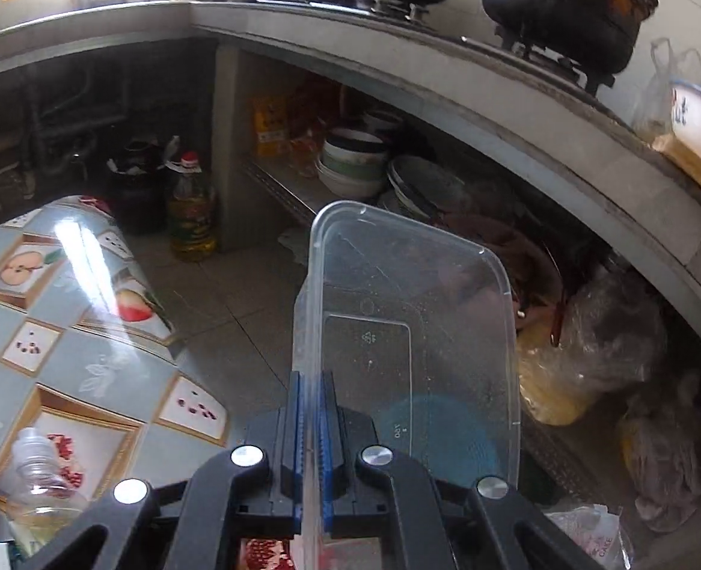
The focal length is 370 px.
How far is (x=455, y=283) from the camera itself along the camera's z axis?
6.42 inches

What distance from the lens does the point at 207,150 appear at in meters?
1.017

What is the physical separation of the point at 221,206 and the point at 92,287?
28.63 inches

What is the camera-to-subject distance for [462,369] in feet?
0.523

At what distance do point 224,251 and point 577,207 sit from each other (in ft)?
3.391

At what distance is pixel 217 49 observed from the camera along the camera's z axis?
78.8 cm

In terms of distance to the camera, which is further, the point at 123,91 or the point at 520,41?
the point at 123,91

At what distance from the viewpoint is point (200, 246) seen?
1066 mm

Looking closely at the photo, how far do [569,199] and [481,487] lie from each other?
0.374 meters

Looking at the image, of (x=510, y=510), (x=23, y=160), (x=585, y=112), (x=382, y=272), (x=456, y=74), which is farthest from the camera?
(x=23, y=160)

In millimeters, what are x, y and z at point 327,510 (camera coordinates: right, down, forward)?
(-4, 46, 66)

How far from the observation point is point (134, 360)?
0.308 metres

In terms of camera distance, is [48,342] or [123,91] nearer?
[48,342]

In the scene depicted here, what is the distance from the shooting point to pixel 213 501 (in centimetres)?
6.0

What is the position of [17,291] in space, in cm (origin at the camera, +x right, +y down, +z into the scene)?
(-40.7, 0.4, 31.8)

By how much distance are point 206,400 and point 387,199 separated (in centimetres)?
60.2

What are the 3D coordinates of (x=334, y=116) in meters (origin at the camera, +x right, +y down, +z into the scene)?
(-0.036, -0.490, 0.995)

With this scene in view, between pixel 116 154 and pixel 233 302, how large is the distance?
62.8cm

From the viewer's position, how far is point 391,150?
2.614 ft

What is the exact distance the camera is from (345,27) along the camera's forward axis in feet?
1.407

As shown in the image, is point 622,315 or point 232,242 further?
point 232,242

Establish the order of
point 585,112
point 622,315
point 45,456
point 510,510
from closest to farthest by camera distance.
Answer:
1. point 510,510
2. point 45,456
3. point 585,112
4. point 622,315

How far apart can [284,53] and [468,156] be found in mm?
474
